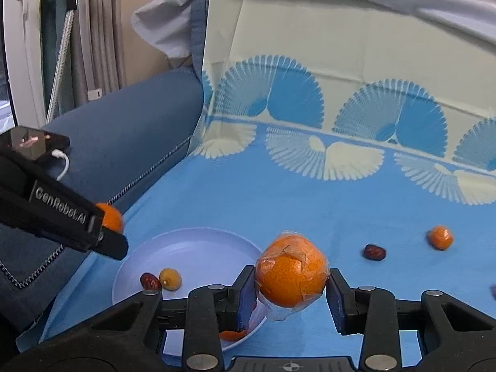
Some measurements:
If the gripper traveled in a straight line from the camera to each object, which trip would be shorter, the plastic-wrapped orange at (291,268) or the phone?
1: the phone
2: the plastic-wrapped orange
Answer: 2
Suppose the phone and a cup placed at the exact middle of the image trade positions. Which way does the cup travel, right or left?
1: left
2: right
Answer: 1
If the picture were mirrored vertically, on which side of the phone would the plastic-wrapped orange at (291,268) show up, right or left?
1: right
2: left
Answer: 1
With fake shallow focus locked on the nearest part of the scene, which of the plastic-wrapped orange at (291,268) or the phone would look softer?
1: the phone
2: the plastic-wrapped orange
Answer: 1
